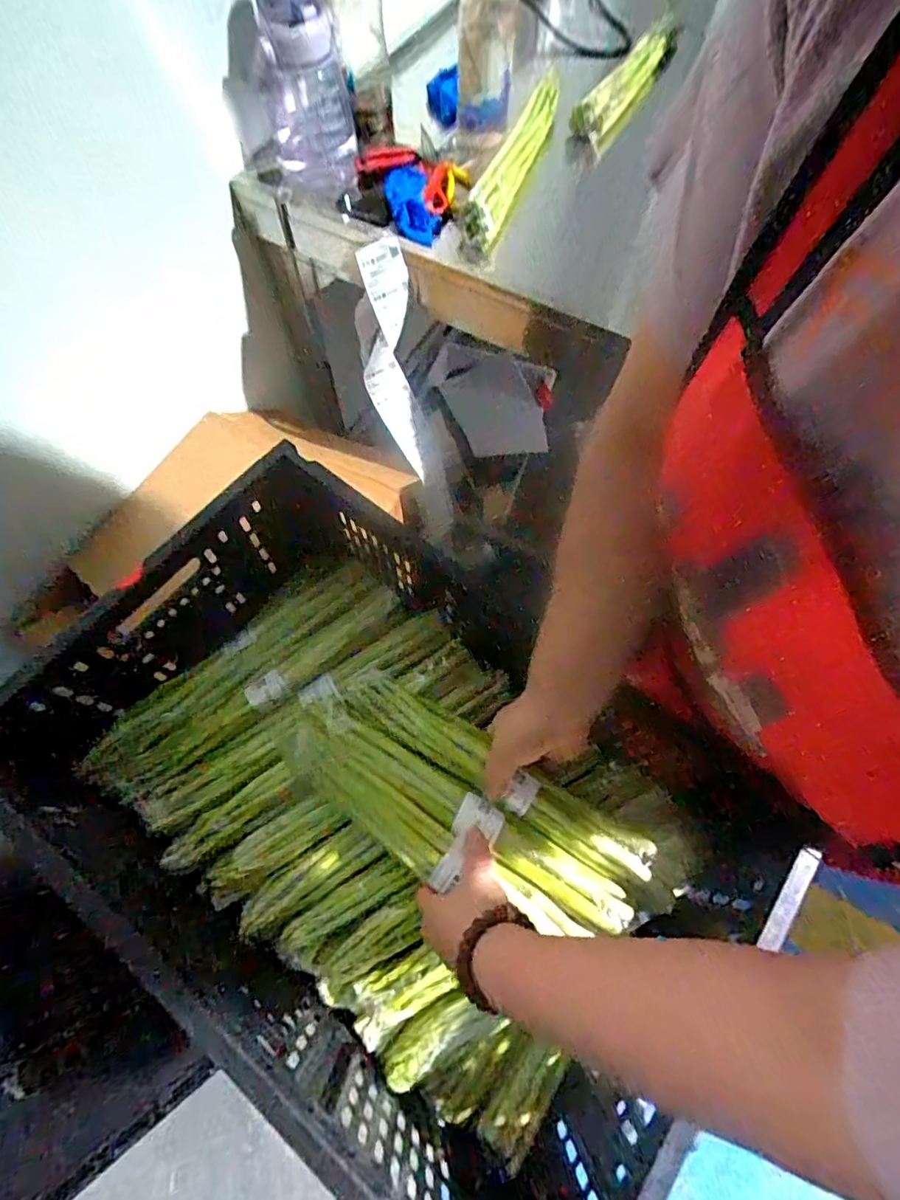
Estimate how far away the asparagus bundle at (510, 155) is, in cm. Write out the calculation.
Endpoints: (555, 70), (464, 256)
True size ≈ 29.1 cm
Apparent size = √((555 − 464)² + (256 − 70)²) = 207 px
Focal length ≈ 540 px
Depth = focal length × true size ÷ apparent size = 540 × 29.1 ÷ 207 = 75.9 cm
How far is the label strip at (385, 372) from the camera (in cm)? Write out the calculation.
Endpoints: (392, 234), (411, 467)
True size ≈ 34.2 cm
Apparent size = √((411 − 392)² + (467 − 234)²) = 234 px
Depth = focal length × true size ÷ apparent size = 540 × 34.2 ÷ 234 = 78.9 cm
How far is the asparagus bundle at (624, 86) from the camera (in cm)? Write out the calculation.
Endpoints: (674, 19), (574, 146)
True size ≈ 26.1 cm
Apparent size = √((674 − 574)² + (146 − 19)²) = 162 px
Depth = focal length × true size ÷ apparent size = 540 × 26.1 ÷ 162 = 87.0 cm
